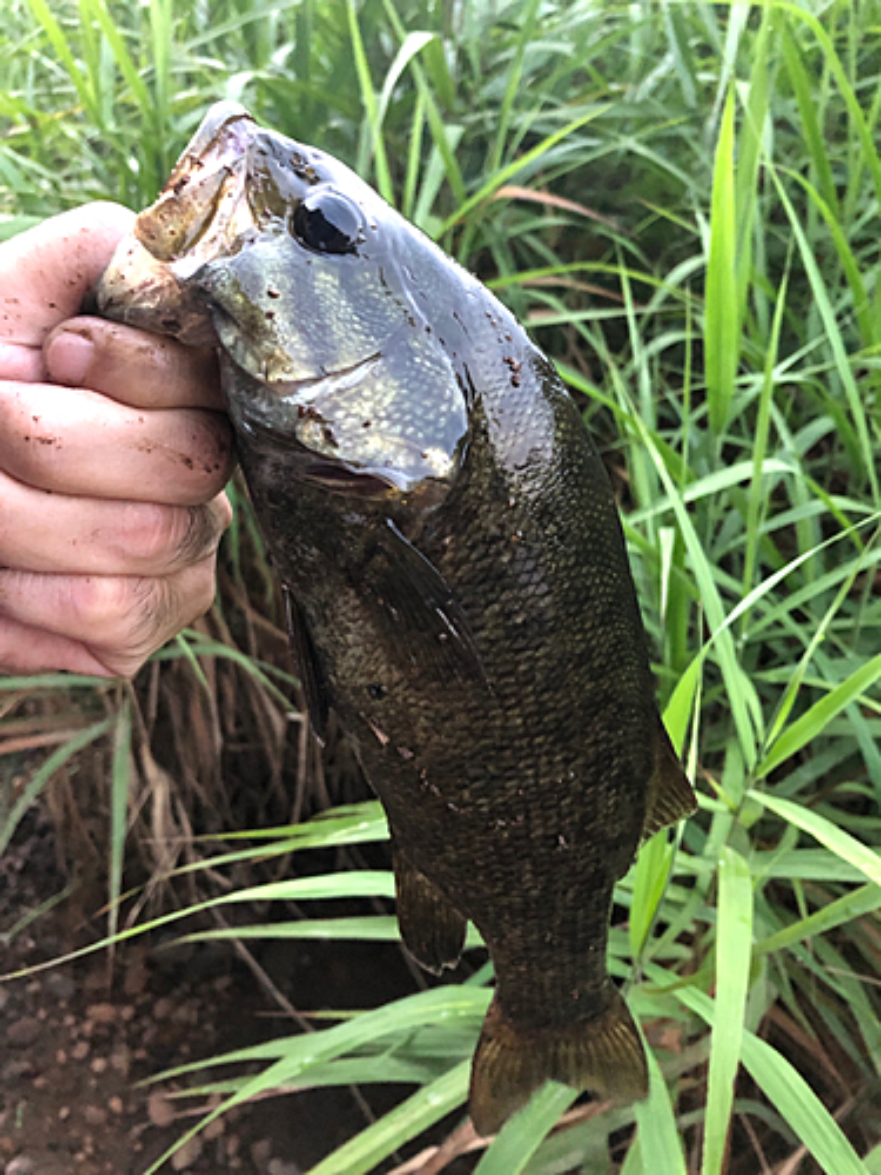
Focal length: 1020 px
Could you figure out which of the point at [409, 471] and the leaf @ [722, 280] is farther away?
the leaf @ [722, 280]
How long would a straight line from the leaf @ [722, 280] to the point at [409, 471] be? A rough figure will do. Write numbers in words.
nine inches
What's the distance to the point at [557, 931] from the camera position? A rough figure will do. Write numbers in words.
sixteen inches
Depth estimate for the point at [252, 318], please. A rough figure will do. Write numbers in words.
twelve inches
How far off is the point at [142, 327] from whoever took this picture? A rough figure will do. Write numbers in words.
twelve inches
